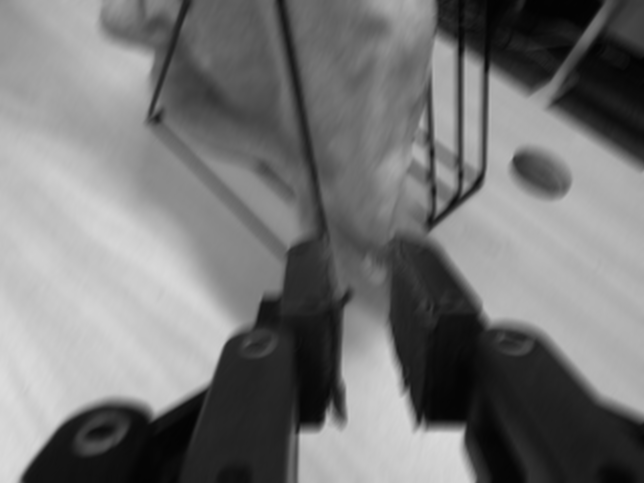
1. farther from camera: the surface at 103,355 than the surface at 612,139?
no
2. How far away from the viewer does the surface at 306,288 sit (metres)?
0.079 m
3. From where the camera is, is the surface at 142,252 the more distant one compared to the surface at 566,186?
no
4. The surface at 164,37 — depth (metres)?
0.236 m
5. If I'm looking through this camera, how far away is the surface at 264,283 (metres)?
0.253 m
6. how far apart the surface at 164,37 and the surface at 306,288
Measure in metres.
0.214 m
